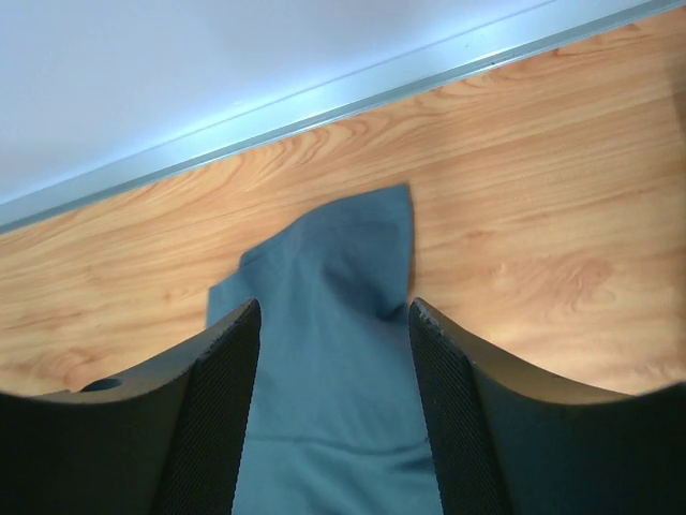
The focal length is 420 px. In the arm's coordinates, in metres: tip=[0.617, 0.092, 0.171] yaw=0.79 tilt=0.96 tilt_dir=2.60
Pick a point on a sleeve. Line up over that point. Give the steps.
Sleeve: at (343, 247)
Where the gripper would land: (403, 296)
Error right in the picture ~ -0.039 m
Error up in the picture ~ 0.033 m
Picture right, in the arm's axes = (cos(yaw), sin(yaw)) = (cos(0.79), sin(0.79)) = (0.704, 0.710)
Picture up, in the arm's axes = (-sin(yaw), cos(yaw)) = (-0.710, 0.704)
Move = error right * picture right + error up * picture up = -0.039 * (0.704, 0.710) + 0.033 * (-0.710, 0.704) = (-0.051, -0.004) m
New position = tip + move = (0.617, 0.092) + (-0.051, -0.004) = (0.566, 0.088) m
Length of the move = sqrt((-0.051)**2 + (-0.004)**2) = 0.051 m
Lined up before moving (within 0.02 m)? 0.051 >= 0.02, so no
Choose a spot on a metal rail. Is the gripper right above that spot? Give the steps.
Metal rail: at (322, 103)
Where the gripper would land: (403, 296)
Error right in the picture ~ -0.059 m
Error up in the picture ~ 0.140 m
Picture right, in the arm's axes = (cos(yaw), sin(yaw)) = (cos(0.79), sin(0.79)) = (0.704, 0.710)
Picture up, in the arm's axes = (-sin(yaw), cos(yaw)) = (-0.710, 0.704)
Move = error right * picture right + error up * picture up = -0.059 * (0.704, 0.710) + 0.140 * (-0.710, 0.704) = (-0.141, 0.057) m
New position = tip + move = (0.617, 0.092) + (-0.141, 0.057) = (0.476, 0.149) m
Length of the move = sqrt((-0.141)**2 + 0.057**2) = 0.152 m
Lined up (within 0.02 m)? 0.152 >= 0.02, so no
